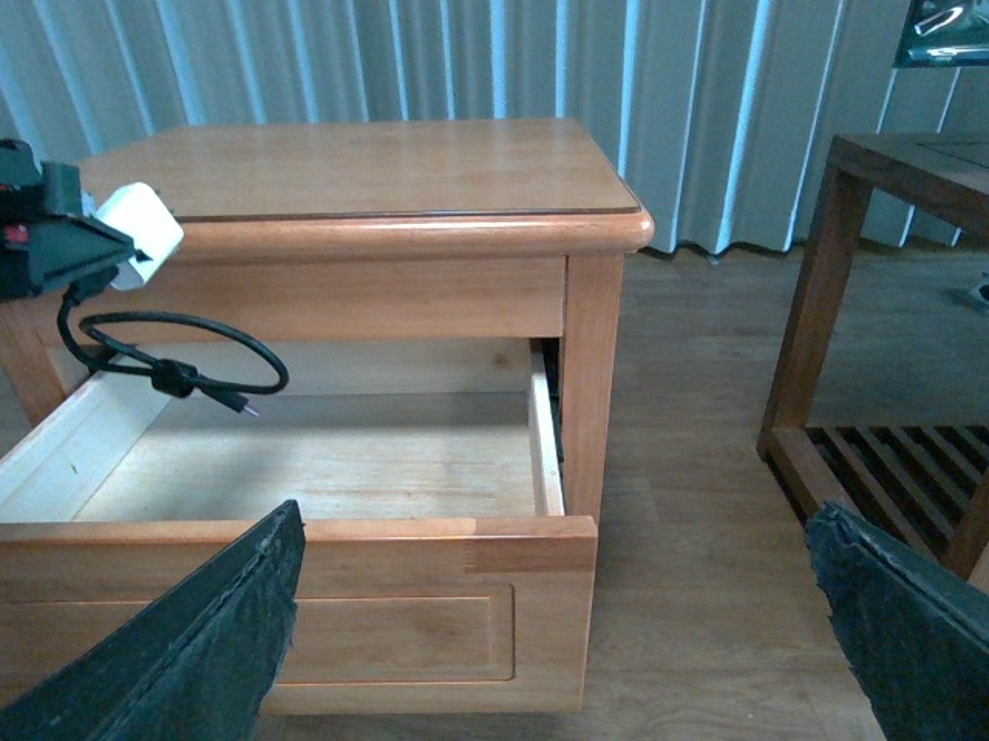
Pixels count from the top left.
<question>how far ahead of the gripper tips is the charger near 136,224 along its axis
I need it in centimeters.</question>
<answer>22.8</answer>
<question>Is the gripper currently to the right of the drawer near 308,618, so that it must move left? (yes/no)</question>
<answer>yes</answer>
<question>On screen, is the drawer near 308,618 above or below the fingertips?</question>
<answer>below</answer>
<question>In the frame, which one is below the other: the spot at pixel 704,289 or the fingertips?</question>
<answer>the fingertips</answer>
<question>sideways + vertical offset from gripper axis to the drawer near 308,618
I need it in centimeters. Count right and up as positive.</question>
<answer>(-10.3, -18.8)</answer>
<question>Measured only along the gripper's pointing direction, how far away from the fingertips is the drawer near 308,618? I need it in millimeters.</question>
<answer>129</answer>
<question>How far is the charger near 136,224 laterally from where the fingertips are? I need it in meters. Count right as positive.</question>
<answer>-0.190</answer>
